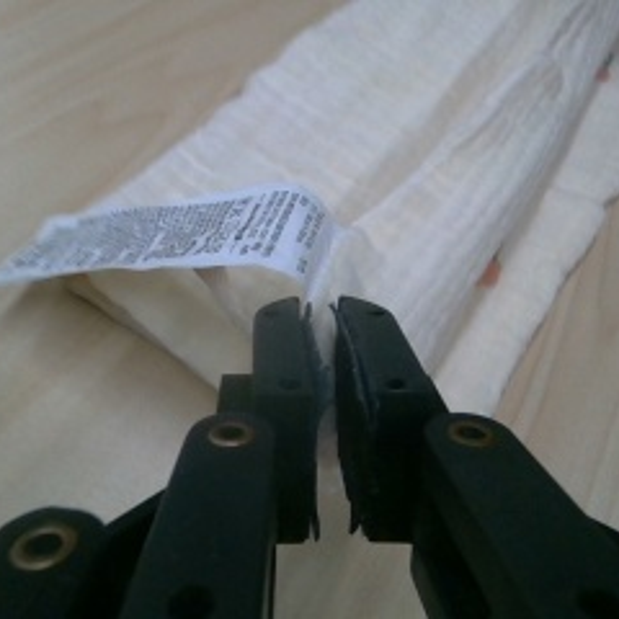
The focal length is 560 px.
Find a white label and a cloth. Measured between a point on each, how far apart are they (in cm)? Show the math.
White label: at (264, 225), depth ≈ 11.3 cm
Cloth: at (411, 112), depth ≈ 21.6 cm
Offset in the image plane ≈ 8.2 cm
Depth offset = 21.6 − 11.3 = 10.3 cm
Distance = √(offset in the image plane² + depth offset²) = √(8.2² + 10.3²) = 13.2 cm
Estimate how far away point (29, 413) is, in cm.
13.9
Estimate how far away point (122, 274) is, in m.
0.13
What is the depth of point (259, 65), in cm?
23.0
